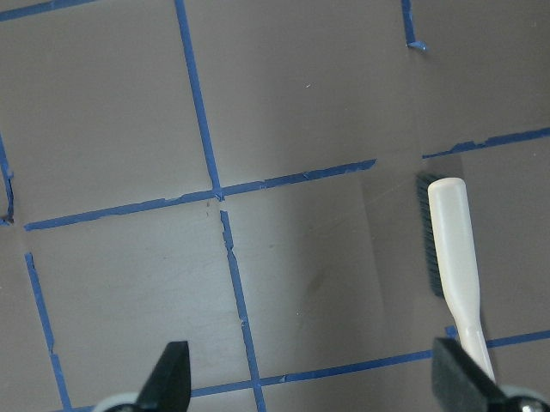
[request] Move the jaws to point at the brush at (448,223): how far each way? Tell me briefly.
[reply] 16.0 cm to the right and 1.3 cm up, then it's aligned.
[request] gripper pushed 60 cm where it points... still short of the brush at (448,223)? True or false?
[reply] False.
